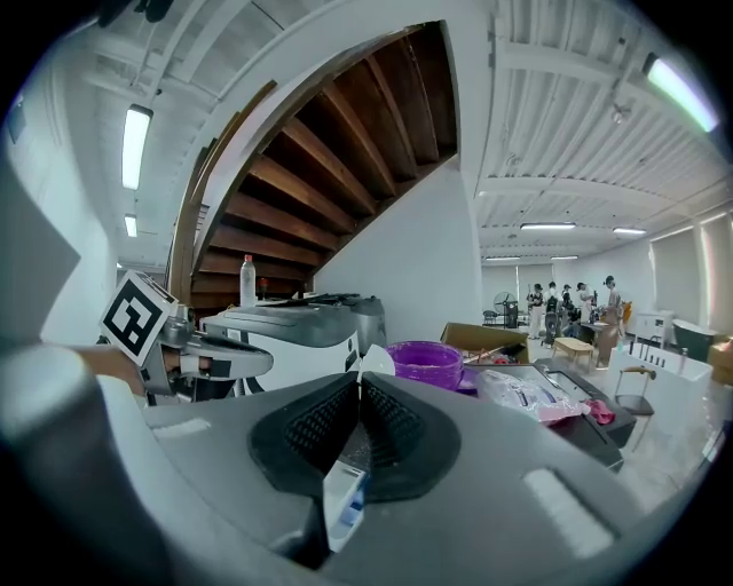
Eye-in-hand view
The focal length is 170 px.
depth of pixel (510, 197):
190 centimetres
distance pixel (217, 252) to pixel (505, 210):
385 centimetres
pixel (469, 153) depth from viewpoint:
116 centimetres
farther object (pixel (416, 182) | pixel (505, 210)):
Pixel (505, 210)
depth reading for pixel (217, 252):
111 centimetres
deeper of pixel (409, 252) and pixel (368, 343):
Pixel (409, 252)
